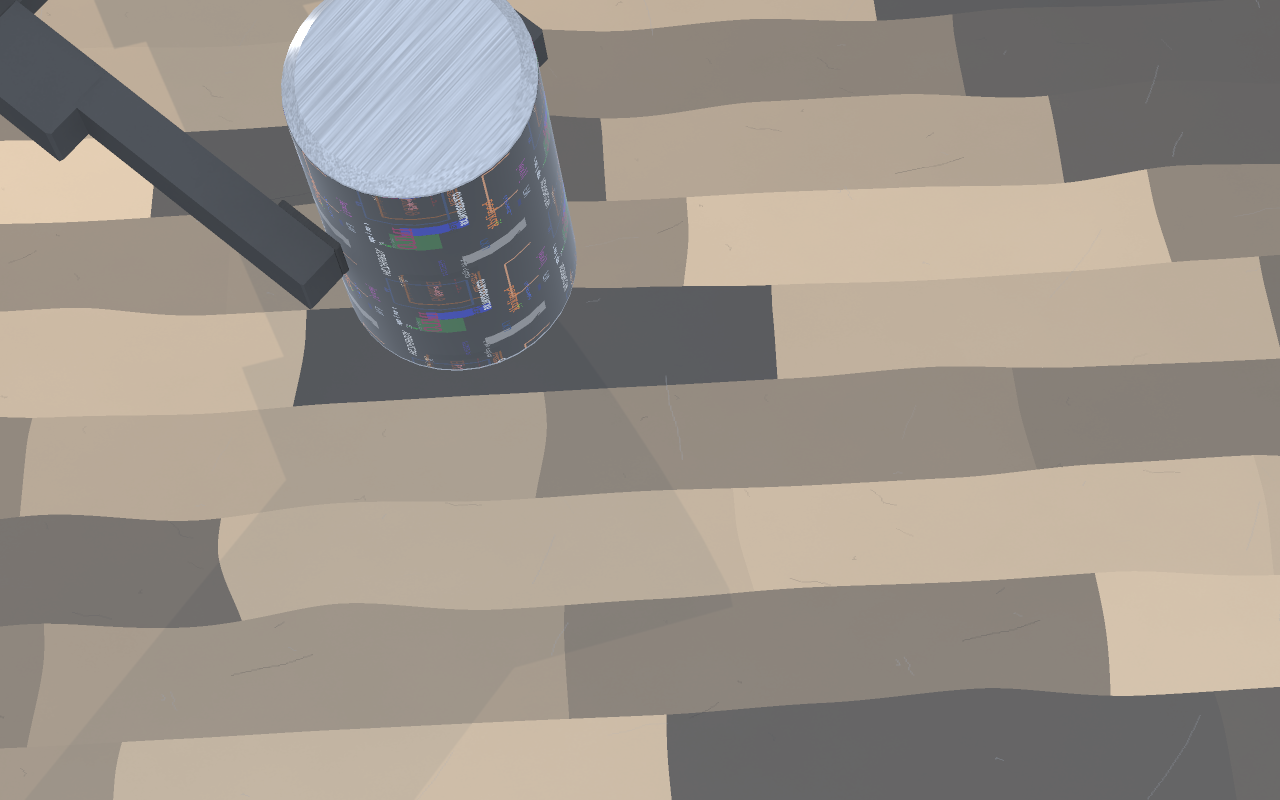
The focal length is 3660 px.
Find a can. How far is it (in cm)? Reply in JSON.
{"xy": [434, 173], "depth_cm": 91.8}
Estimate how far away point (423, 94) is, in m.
0.93
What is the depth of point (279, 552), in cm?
114.4
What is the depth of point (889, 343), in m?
1.21
